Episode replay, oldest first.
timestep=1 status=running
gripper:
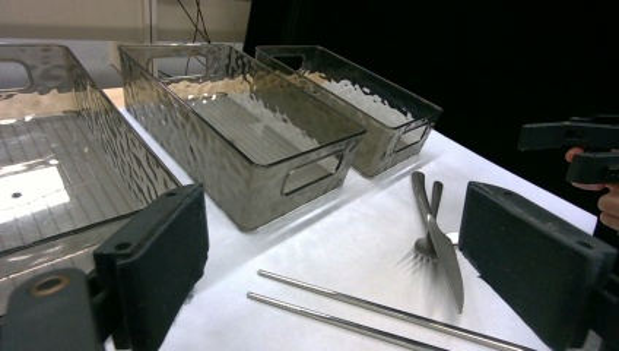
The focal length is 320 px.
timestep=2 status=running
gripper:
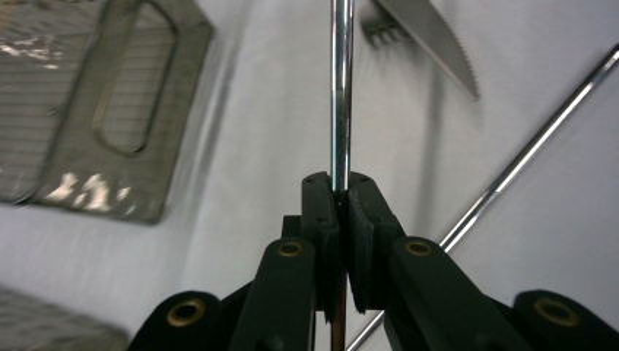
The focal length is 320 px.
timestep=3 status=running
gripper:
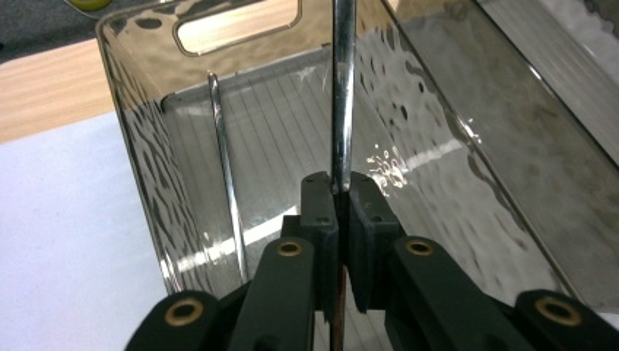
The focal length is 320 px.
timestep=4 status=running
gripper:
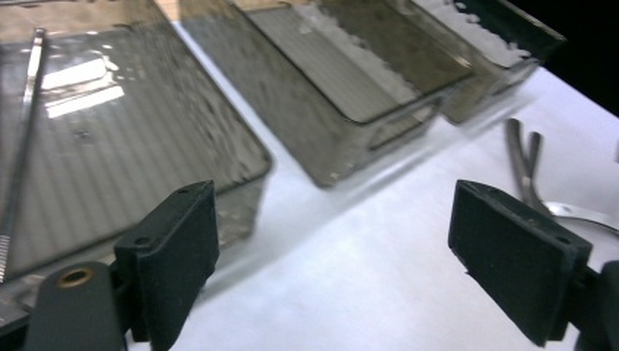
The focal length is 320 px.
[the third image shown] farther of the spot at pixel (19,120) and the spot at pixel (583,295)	spot at pixel (19,120)
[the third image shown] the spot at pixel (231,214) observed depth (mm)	208
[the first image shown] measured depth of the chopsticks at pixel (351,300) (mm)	256
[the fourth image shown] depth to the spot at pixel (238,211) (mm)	174
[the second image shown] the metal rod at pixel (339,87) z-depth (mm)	87
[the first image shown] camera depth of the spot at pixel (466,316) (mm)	272
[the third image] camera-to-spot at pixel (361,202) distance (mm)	87
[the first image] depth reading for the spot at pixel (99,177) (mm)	291
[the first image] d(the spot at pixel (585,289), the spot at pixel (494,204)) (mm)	29
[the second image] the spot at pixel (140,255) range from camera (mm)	193
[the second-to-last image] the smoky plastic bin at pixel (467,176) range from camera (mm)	221
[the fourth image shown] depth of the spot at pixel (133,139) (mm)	239
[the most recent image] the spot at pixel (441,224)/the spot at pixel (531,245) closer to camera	spot at pixel (531,245)
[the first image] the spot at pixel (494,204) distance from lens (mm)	89
